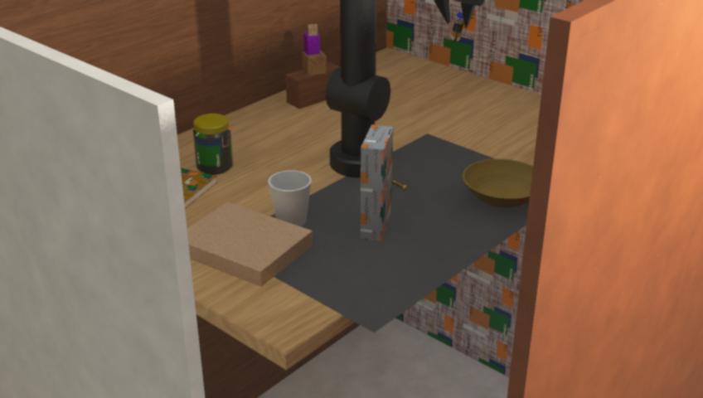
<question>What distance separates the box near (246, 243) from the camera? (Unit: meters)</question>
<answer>1.45</answer>
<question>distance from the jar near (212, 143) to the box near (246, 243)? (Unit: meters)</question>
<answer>0.30</answer>
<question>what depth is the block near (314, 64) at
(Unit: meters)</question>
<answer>1.96</answer>
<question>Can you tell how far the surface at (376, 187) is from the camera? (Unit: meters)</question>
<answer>1.46</answer>
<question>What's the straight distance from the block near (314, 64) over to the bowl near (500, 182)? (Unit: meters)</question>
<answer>0.52</answer>
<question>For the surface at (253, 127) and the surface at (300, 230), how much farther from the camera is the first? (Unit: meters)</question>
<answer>0.41</answer>
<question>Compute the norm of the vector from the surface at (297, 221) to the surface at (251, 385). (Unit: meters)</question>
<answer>0.94</answer>
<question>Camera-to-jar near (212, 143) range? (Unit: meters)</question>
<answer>1.68</answer>
